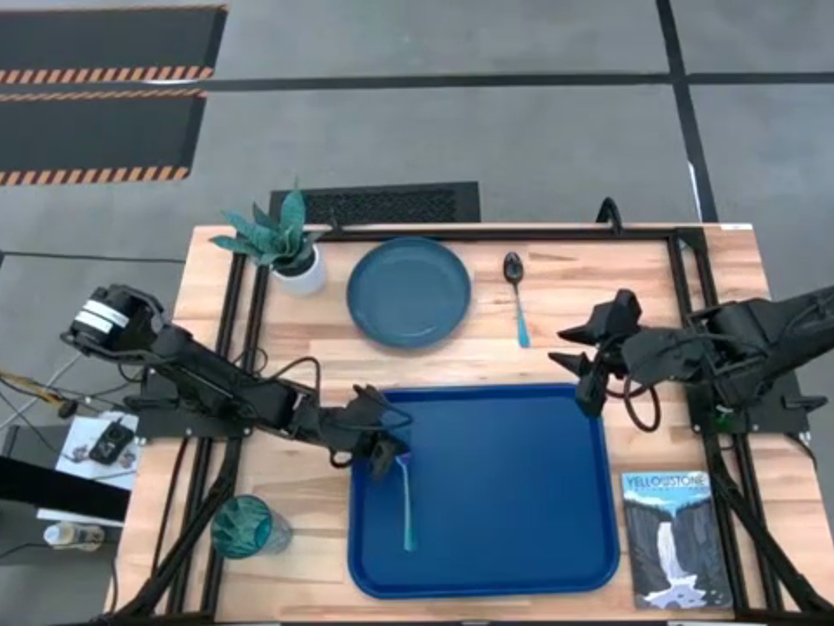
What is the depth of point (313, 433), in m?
0.795
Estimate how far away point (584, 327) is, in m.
0.767
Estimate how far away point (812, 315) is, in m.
0.632
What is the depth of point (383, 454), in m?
0.838
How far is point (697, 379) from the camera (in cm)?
65.4
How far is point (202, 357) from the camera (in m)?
0.719
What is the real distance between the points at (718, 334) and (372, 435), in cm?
54.6
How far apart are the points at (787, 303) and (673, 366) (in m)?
0.177
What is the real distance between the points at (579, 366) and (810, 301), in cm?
27.5
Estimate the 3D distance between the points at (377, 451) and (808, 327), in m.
0.601
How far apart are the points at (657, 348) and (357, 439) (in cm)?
50.1
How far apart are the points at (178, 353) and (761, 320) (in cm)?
69.7
